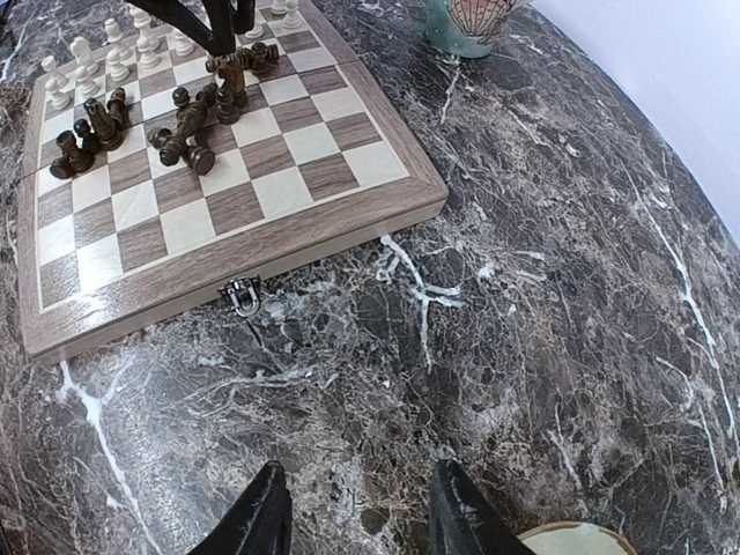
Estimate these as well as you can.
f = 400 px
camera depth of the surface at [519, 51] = 0.365 meters
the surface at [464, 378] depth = 0.226 meters
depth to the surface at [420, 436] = 0.211 meters
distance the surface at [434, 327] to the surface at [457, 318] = 0.017 meters
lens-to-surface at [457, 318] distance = 0.240 meters
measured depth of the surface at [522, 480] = 0.204 meters
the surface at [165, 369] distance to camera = 0.211 meters
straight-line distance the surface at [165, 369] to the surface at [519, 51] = 0.448 meters
